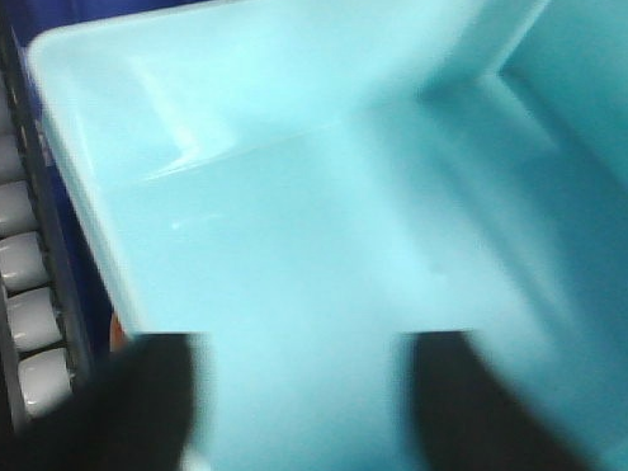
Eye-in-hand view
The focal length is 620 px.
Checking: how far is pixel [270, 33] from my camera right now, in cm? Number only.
31
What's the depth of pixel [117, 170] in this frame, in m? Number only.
0.33
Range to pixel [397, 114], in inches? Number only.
16
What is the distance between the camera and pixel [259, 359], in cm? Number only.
31
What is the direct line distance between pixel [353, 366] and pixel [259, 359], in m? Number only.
0.05
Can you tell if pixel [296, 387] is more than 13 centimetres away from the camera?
yes
